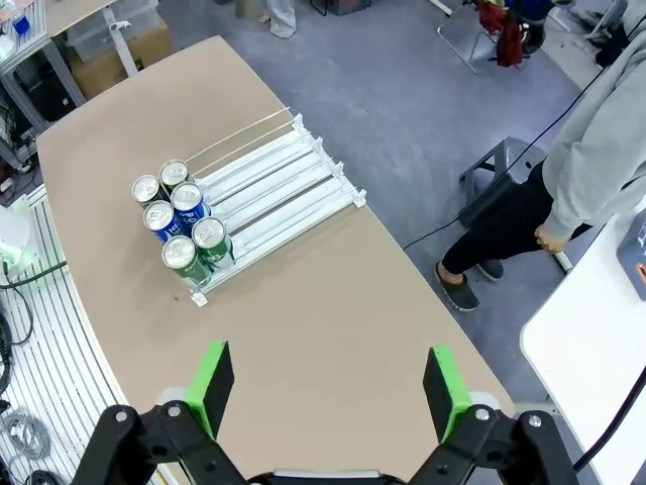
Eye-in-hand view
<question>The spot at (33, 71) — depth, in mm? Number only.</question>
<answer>1508</answer>
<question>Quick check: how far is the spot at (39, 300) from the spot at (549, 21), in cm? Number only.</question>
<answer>426.3</answer>
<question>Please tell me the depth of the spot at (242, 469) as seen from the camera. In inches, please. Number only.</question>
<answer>21.2</answer>
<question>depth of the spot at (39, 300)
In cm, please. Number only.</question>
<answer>72.5</answer>
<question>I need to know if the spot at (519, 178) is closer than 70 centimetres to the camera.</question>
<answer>No.</answer>
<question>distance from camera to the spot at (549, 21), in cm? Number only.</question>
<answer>257.4</answer>
